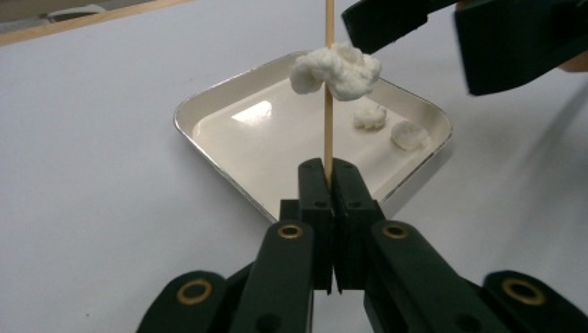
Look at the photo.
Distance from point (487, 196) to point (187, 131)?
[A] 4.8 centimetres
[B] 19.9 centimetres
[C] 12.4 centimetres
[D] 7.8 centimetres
[B] 19.9 centimetres
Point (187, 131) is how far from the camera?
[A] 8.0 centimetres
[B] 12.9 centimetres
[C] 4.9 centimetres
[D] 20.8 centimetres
[D] 20.8 centimetres
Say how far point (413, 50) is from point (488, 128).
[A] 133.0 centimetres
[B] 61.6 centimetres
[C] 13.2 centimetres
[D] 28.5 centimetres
[C] 13.2 centimetres
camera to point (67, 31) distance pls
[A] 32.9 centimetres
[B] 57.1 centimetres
[A] 32.9 centimetres
